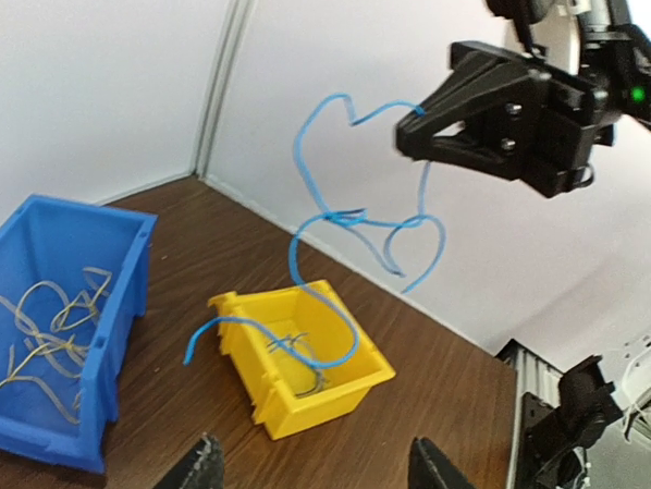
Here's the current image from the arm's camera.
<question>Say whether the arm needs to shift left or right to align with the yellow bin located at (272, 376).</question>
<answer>left</answer>
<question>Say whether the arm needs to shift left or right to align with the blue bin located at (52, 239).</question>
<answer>left</answer>
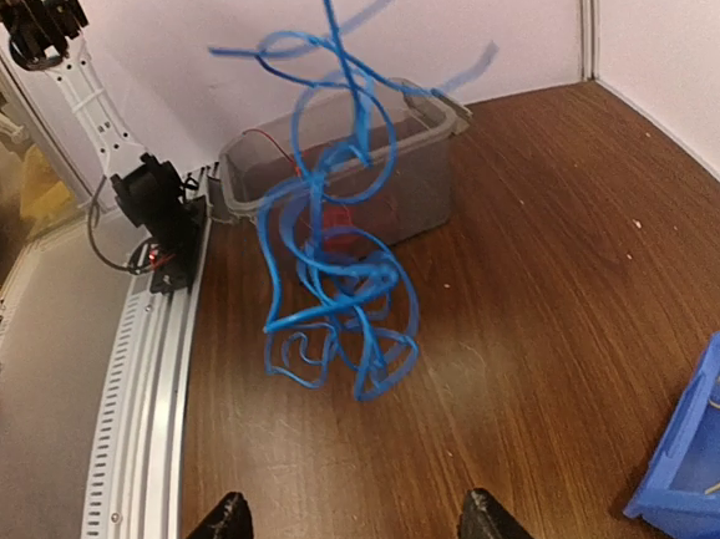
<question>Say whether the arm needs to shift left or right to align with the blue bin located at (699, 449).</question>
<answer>right</answer>
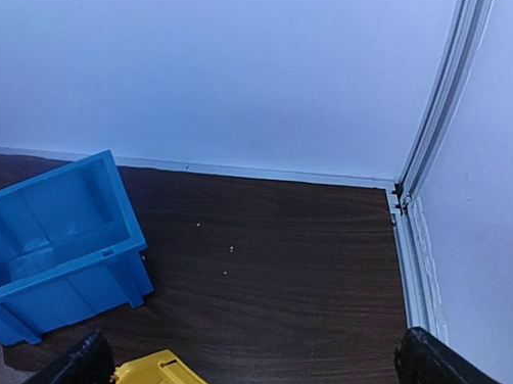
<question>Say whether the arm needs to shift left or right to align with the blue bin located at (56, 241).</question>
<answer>left</answer>
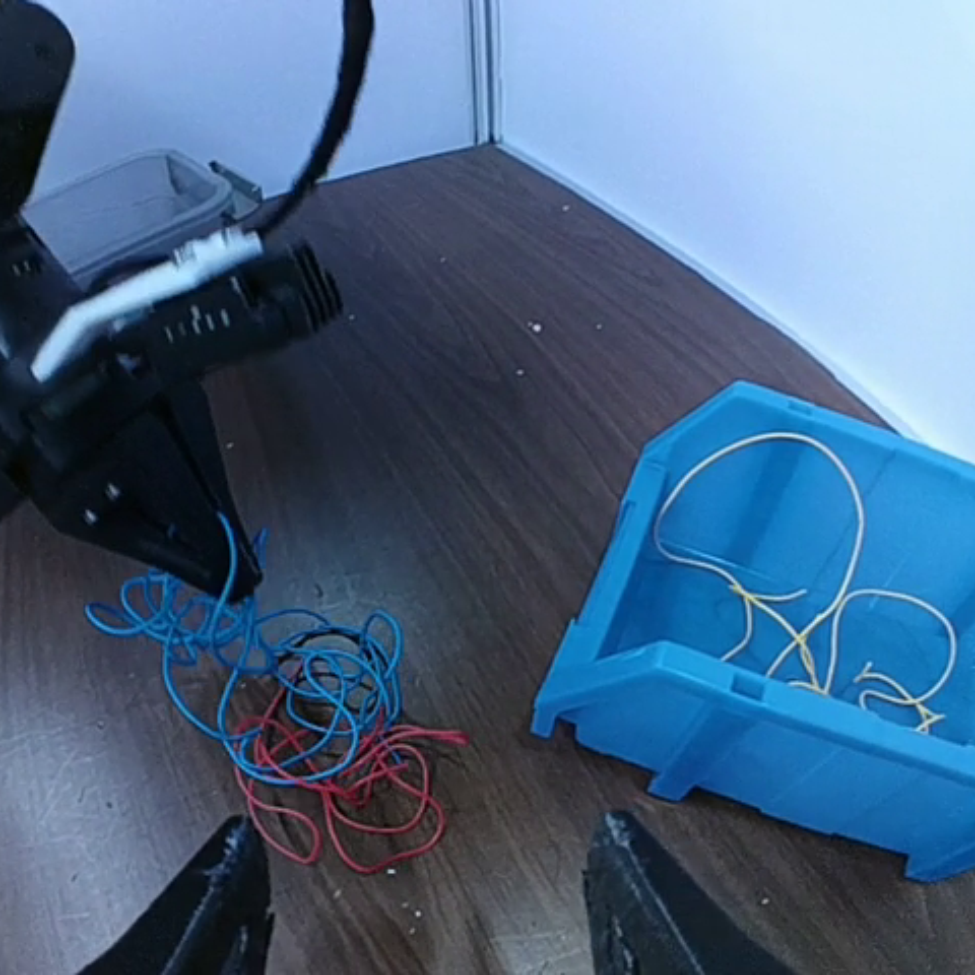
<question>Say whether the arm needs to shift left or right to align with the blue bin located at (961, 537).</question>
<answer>right</answer>
